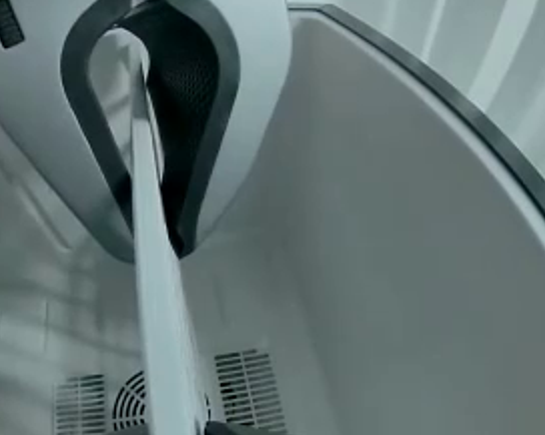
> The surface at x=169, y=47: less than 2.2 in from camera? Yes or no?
No.
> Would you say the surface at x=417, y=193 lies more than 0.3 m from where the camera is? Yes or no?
No.
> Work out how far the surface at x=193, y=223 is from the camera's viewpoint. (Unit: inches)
4.3 in.
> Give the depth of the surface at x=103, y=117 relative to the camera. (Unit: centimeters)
7.8 cm.
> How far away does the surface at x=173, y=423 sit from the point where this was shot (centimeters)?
6.1 cm.
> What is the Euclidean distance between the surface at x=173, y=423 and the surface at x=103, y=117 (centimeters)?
8.7 cm.
